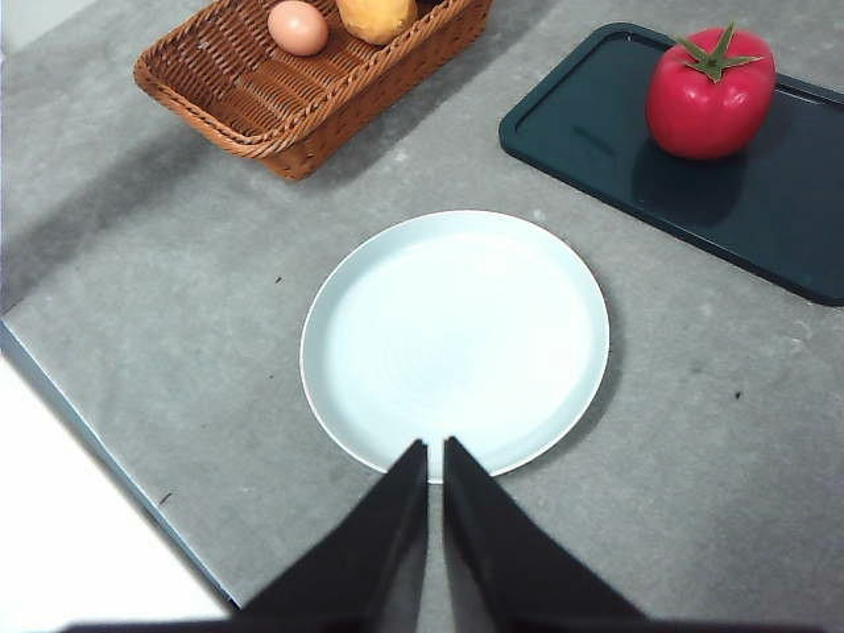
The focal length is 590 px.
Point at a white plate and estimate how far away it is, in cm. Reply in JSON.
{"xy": [462, 326], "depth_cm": 37.4}
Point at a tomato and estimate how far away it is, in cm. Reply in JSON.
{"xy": [710, 91], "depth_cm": 35.8}
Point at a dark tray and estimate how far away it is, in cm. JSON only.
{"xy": [762, 207], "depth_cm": 37.8}
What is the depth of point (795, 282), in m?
0.344
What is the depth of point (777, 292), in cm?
35.2
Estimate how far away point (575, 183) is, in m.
0.417
